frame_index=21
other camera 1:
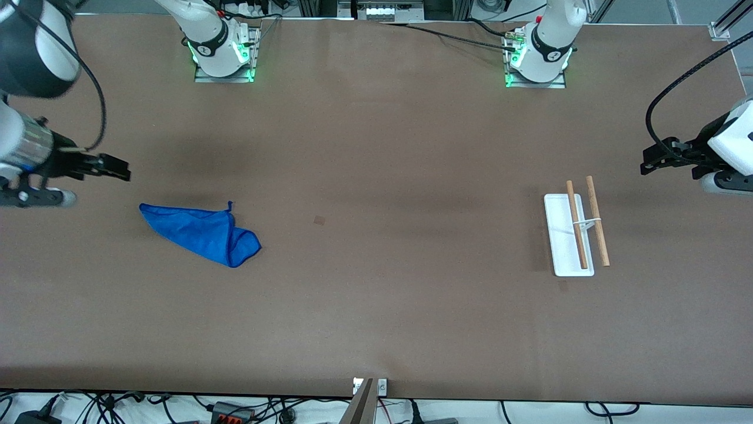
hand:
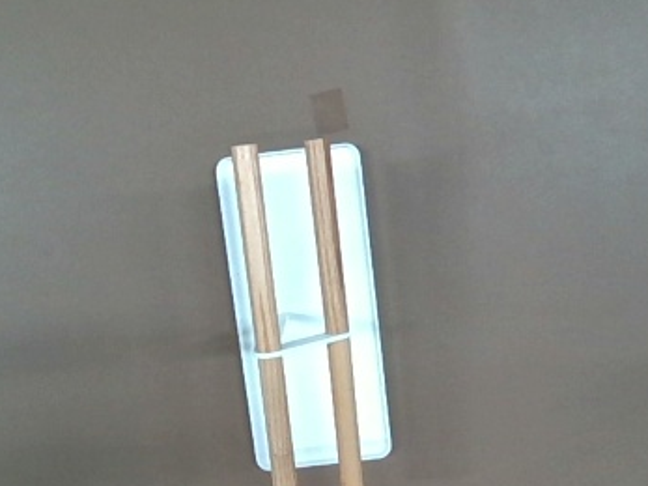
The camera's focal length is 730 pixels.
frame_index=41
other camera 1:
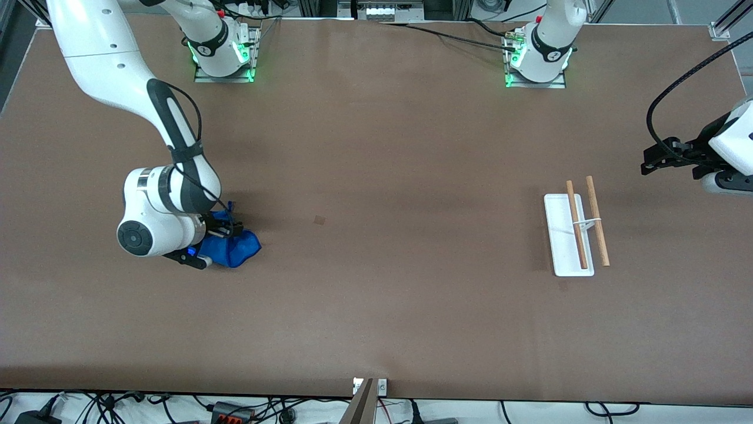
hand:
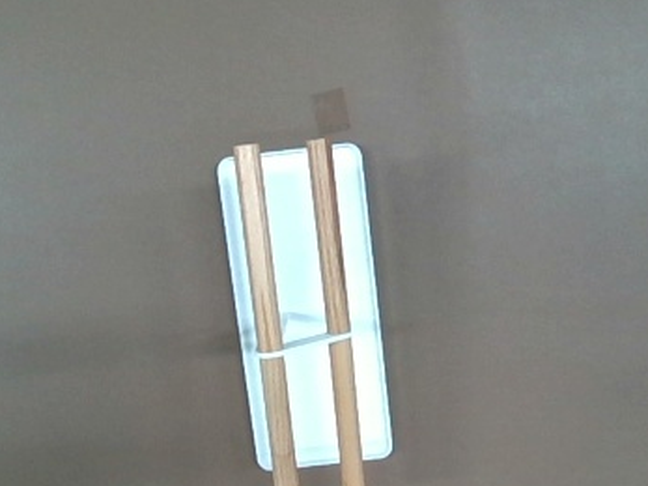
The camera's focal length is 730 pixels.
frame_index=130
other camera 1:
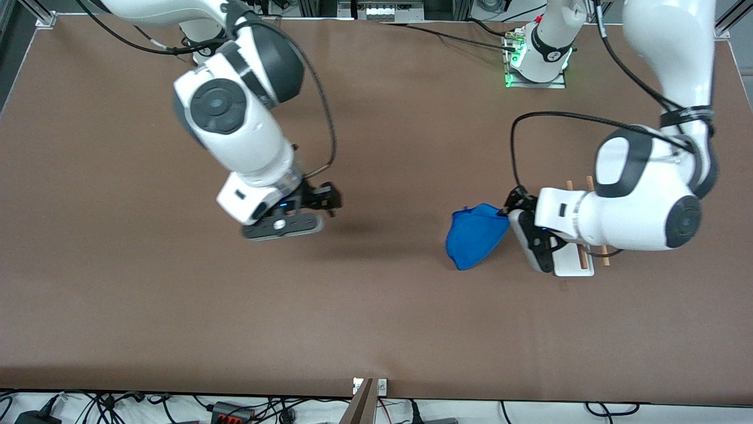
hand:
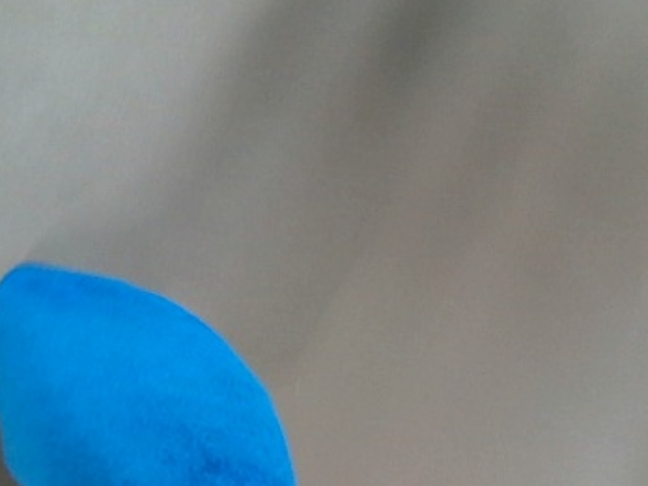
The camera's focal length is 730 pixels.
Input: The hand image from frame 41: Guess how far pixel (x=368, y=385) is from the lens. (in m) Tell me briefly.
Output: Roughly 0.536 metres from the viewpoint.
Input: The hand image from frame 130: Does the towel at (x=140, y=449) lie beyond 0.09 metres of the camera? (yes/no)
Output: Yes
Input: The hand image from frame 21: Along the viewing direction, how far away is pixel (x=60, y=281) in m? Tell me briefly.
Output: Depth: 0.543 metres.
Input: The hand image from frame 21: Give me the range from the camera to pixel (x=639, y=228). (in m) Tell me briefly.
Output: 0.544 metres from the camera.
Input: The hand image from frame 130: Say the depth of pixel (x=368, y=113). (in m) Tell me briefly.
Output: Roughly 0.498 metres from the viewpoint.
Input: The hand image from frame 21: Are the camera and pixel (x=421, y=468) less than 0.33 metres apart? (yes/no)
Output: No
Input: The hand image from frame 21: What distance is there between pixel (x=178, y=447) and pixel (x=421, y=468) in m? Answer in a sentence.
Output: The distance is about 0.191 metres.
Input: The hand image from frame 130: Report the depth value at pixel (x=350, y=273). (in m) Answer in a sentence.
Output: The depth is 0.476 metres.
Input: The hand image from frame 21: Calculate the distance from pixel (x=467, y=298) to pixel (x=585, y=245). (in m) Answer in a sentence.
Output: I'd say 0.096 metres.
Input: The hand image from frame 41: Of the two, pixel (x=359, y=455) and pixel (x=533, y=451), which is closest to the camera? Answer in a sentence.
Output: That would be pixel (x=359, y=455).
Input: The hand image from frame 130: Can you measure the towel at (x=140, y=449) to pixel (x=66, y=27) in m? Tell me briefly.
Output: Around 0.314 metres.
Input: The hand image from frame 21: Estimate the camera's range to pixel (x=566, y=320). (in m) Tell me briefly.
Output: Somewhere near 0.547 metres.
